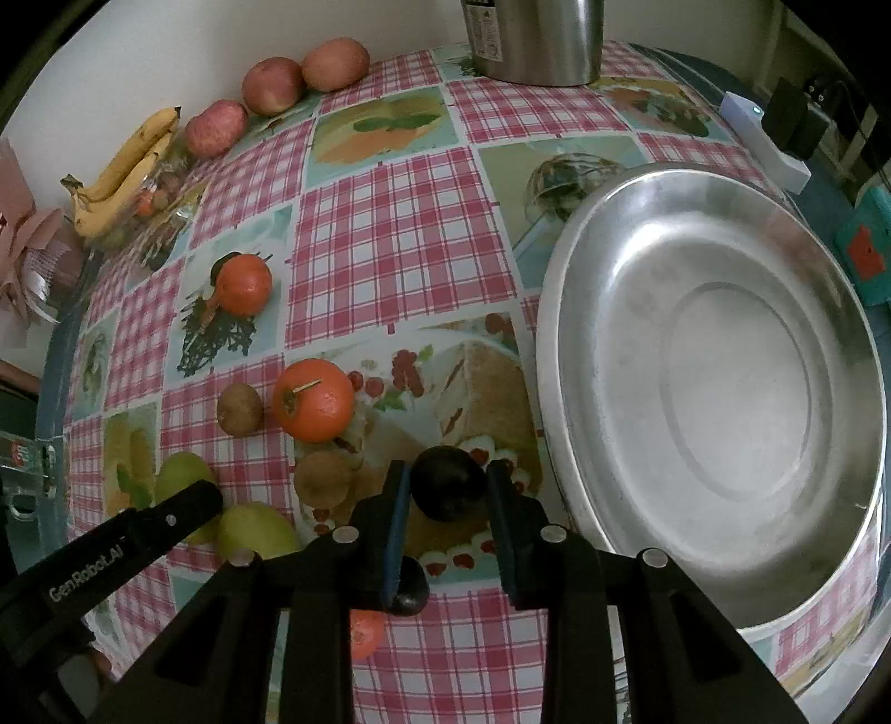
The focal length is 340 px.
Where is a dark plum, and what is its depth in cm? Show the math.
Location: (450, 482)
Endpoints: (448, 445), (448, 523)
Size in the image = 523 − 445 = 78 px
Physical size ≈ 2.9 cm
Distance from the camera = focal length × physical size / size in the image = 340 × 2.9 / 78 = 12.6 cm
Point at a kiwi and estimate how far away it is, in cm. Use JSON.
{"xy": [240, 407], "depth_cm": 14.4}
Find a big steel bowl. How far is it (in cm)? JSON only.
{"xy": [718, 390], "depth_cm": 12.3}
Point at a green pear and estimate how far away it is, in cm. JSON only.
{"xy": [256, 528], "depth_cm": 11.7}
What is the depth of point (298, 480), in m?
0.130
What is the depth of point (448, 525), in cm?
13.3
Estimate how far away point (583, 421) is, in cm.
11.4
